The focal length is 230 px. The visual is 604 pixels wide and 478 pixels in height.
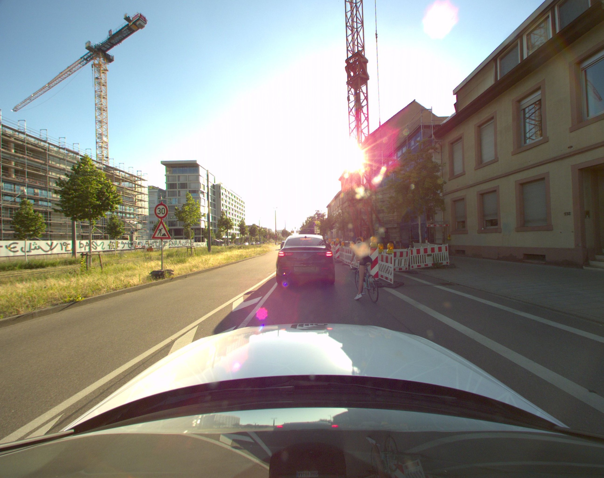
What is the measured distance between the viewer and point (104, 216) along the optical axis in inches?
441

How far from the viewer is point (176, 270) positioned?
9.89 meters

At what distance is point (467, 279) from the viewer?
7.91m

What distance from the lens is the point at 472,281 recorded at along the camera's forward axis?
757 cm

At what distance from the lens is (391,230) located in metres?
16.4

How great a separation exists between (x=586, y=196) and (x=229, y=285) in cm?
1323

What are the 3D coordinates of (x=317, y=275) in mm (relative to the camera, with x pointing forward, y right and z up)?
(7964, 412, -1332)

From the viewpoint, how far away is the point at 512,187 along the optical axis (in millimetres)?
10719

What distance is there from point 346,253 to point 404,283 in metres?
5.82

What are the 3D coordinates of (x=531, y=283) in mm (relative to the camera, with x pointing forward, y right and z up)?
(6748, 6726, -1338)

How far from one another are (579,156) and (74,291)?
55.1 ft

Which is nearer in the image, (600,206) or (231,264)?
(600,206)

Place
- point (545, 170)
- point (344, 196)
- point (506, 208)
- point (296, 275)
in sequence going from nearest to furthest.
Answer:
1. point (296, 275)
2. point (545, 170)
3. point (506, 208)
4. point (344, 196)

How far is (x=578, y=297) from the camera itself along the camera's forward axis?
524 cm

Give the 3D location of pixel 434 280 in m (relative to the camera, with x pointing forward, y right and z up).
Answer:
(8.26, 4.70, -1.54)

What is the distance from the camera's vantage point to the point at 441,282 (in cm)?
793

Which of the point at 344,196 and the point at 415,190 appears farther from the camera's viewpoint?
the point at 344,196

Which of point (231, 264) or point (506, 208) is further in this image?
point (231, 264)

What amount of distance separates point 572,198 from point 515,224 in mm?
2393

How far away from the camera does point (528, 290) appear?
605 centimetres

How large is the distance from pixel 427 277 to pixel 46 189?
61.7 m

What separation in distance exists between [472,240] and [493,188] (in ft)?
10.3

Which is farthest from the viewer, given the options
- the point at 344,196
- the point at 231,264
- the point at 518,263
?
the point at 344,196
